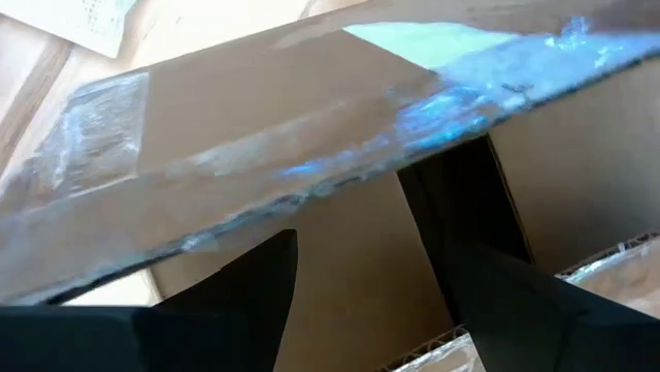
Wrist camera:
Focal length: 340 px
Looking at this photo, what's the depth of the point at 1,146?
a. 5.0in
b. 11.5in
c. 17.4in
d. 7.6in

d

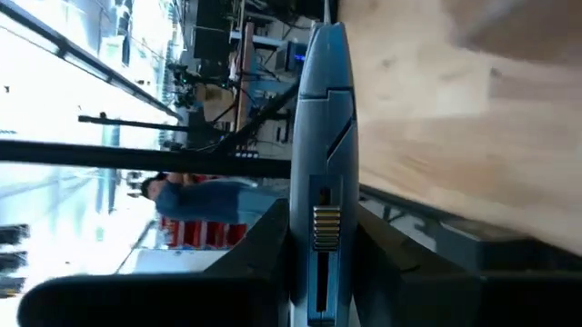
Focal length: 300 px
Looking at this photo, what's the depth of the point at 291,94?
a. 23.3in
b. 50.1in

a

